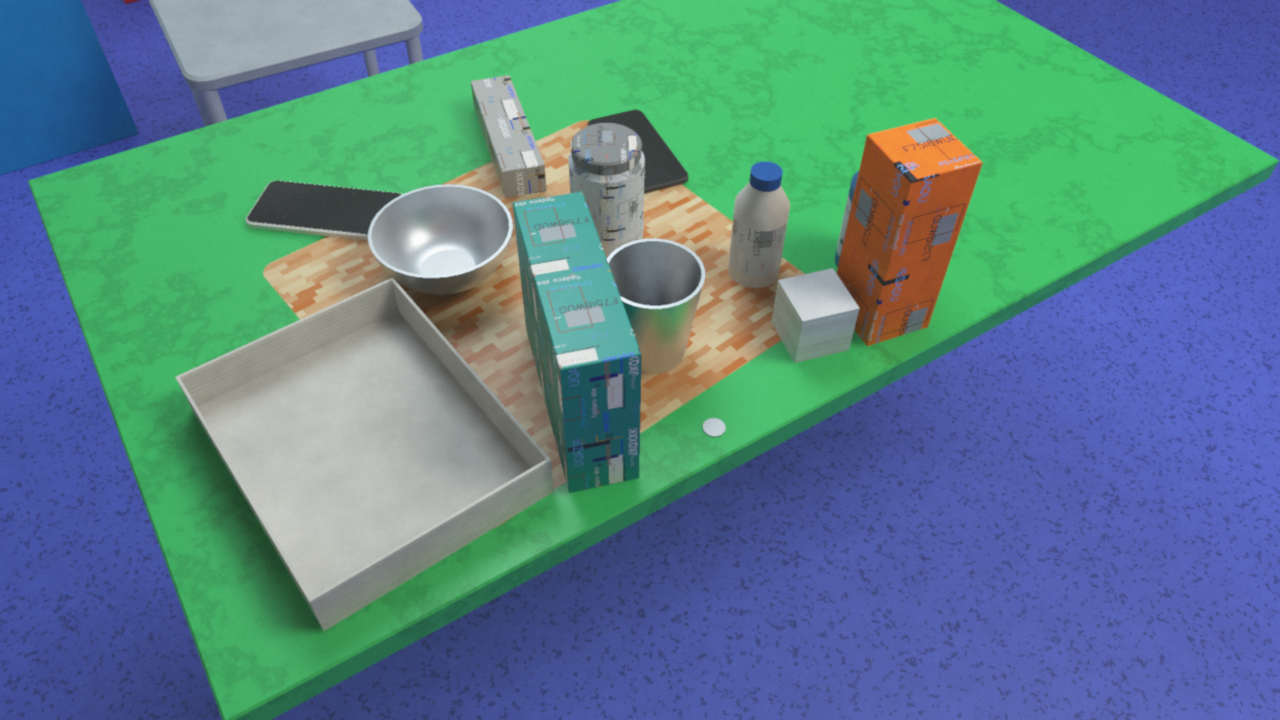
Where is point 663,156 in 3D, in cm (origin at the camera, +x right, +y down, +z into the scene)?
(2.7, -23.4, 111.7)

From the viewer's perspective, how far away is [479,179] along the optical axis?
109.8 centimetres

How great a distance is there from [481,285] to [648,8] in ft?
1.939

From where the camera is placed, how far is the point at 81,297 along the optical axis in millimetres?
964

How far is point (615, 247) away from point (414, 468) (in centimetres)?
30.7

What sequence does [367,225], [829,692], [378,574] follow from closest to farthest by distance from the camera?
1. [378,574]
2. [367,225]
3. [829,692]

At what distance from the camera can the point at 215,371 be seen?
2.808 ft

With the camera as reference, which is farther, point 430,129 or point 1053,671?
point 1053,671

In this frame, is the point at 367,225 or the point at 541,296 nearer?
the point at 541,296

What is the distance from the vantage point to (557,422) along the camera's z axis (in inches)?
31.35

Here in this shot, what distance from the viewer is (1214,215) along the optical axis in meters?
2.195

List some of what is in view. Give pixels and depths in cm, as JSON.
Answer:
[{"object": "box", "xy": [508, 137], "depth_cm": 109.0}, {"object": "cup", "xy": [658, 285], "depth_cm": 91.0}]

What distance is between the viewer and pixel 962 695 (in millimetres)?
1438

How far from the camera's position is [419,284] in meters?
0.920

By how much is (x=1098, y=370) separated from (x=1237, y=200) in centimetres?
71.8

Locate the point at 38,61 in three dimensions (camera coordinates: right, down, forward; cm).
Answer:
(-131.6, -65.3, 212.7)

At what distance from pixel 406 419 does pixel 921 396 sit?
1212 millimetres

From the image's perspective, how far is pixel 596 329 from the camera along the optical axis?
72.5cm
